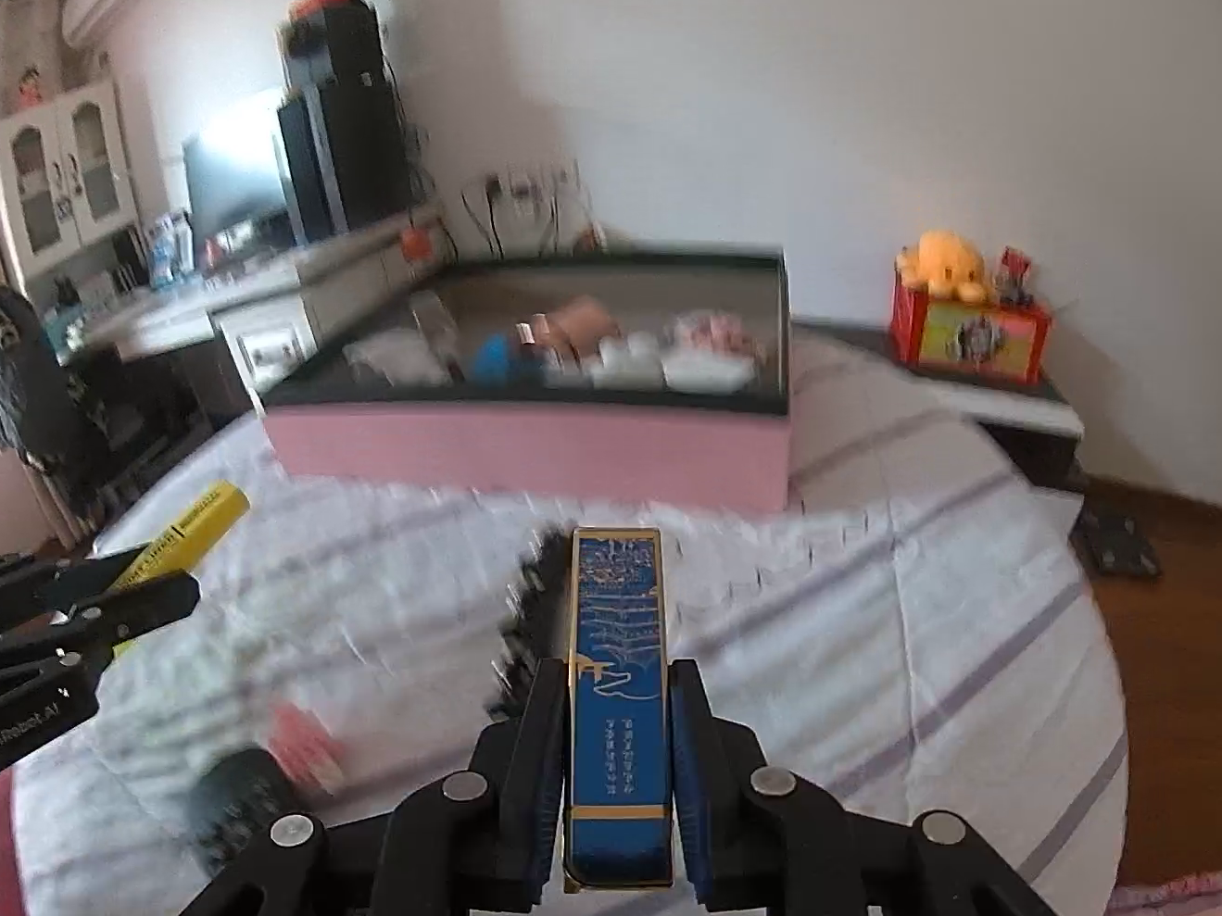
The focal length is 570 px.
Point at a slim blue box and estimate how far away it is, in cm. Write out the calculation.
Location: (621, 721)
Edges: (572, 708), (666, 708)
Size in the image = 666 - 572 = 94 px
Real size ≈ 1.7 cm
Depth = focal length × real size / size in the image = 570 × 1.7 / 94 = 10.3 cm
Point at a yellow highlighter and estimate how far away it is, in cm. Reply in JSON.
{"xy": [219, 508], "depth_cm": 18.2}
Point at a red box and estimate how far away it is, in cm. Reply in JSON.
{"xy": [935, 333], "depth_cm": 95.8}
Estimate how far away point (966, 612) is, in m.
0.181
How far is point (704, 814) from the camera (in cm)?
7.1
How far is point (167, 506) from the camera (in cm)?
29.6
